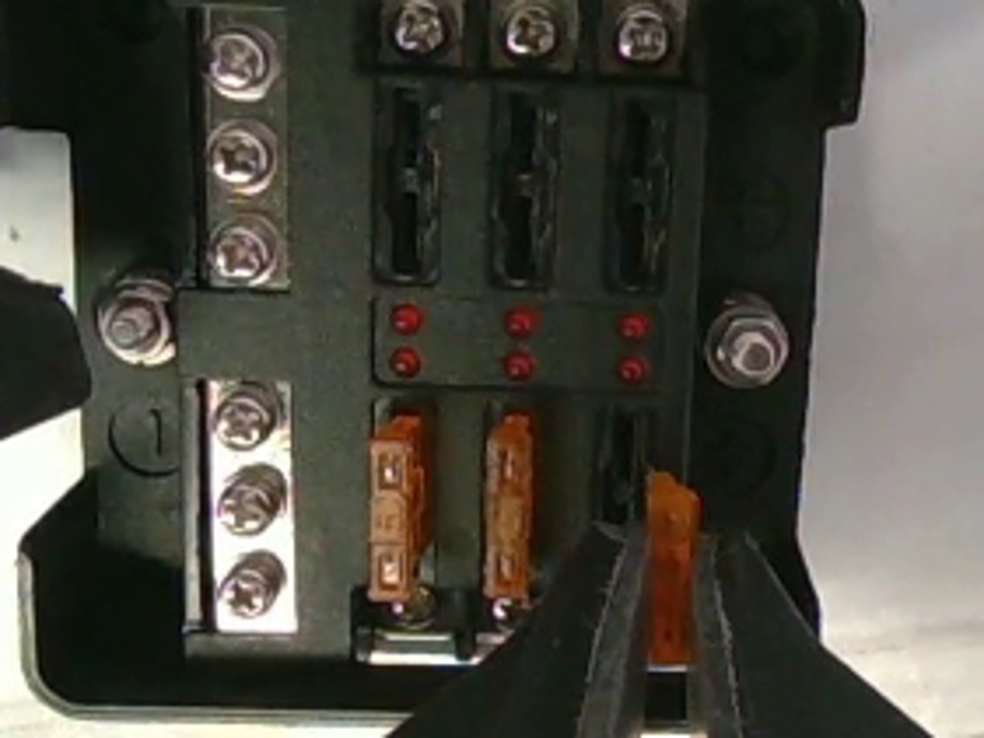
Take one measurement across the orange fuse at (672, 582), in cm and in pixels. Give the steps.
Real size ≈ 2.1 cm
Endpoints: (672, 473), (672, 666)
Size in pixels = 666 − 473 = 193 px
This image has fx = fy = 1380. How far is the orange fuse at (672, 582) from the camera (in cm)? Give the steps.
Distance = focal length × real size ÷ size in pixels = 1380 × 2.1 ÷ 193 = 15.0 cm
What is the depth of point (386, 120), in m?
0.145
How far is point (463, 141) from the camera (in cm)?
14.6
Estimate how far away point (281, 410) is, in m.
0.152
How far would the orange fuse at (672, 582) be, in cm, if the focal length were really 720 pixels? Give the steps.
Distance = focal length × real size ÷ size in pixels = 720 × 2.1 ÷ 193 = 7.8 cm
